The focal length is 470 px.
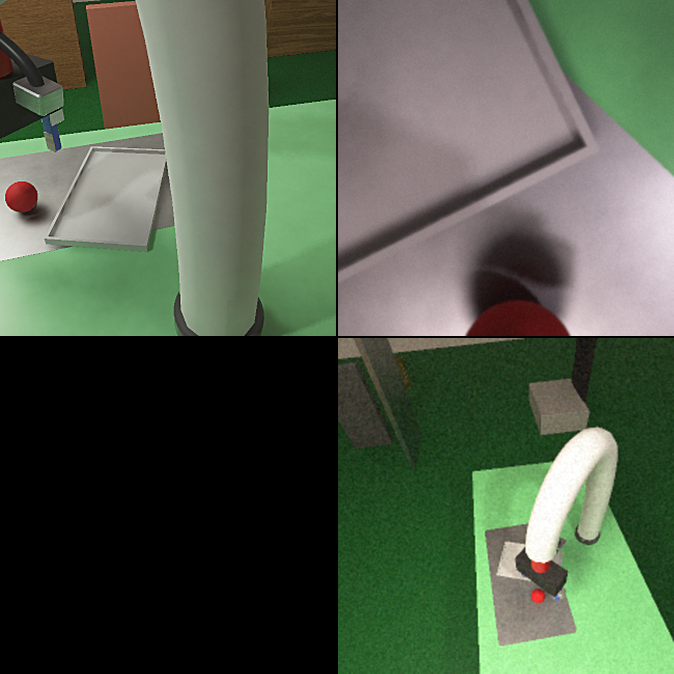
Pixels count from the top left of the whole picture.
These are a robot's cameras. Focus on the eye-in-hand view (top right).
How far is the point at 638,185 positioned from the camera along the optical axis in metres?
0.184

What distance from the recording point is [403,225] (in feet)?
0.601

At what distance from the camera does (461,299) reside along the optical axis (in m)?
0.190

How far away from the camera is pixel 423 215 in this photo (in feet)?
0.599

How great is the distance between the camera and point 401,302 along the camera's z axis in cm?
19.0

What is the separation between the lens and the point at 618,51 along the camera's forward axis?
17.9cm

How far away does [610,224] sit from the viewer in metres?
0.186
